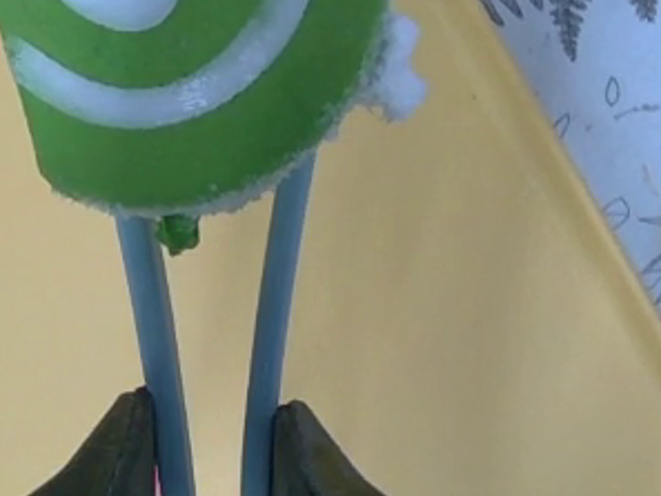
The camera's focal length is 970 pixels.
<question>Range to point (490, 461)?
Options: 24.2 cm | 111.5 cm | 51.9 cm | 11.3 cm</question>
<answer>24.2 cm</answer>
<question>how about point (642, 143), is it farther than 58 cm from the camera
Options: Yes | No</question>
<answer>No</answer>
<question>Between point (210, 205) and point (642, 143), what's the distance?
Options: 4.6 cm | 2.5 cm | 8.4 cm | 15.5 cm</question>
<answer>15.5 cm</answer>
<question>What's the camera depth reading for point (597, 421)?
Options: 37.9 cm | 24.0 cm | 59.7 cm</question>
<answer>24.0 cm</answer>
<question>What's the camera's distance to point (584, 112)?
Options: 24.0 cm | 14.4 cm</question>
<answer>24.0 cm</answer>
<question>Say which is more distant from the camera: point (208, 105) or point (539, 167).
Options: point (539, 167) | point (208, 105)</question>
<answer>point (539, 167)</answer>
